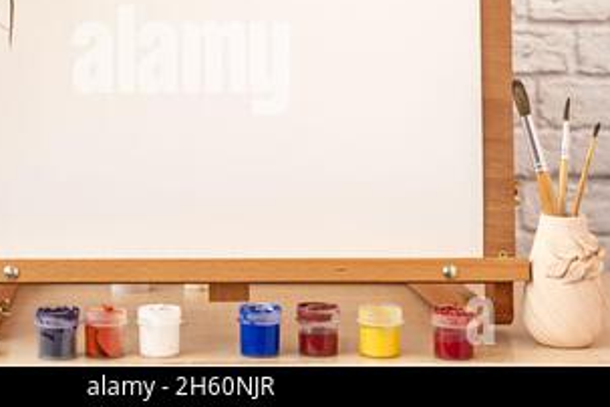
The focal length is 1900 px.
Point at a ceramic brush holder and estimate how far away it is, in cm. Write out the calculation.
Location: (564, 285)
Edges: (564, 347), (566, 218)
Span in pixels = sqrt((566 - 564)**2 + (347 - 218)**2) = 129 px
Real span ~ 10.3 cm
Depth = focal length * real span / span in pixels = 1900 * 10.3 / 129 = 151.7 cm
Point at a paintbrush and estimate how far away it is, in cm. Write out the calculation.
Location: (534, 148)
Edges: (516, 81), (552, 212)
Span in pixels = sqrt((552 - 516)**2 + (212 - 81)**2) = 136 px
Real span ~ 11.0 cm
Depth = focal length * real span / span in pixels = 1900 * 11.0 / 136 = 153.7 cm
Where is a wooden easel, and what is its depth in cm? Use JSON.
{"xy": [212, 270], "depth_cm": 156.3}
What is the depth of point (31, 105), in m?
1.590
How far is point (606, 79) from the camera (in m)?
1.920
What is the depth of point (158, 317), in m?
1.482
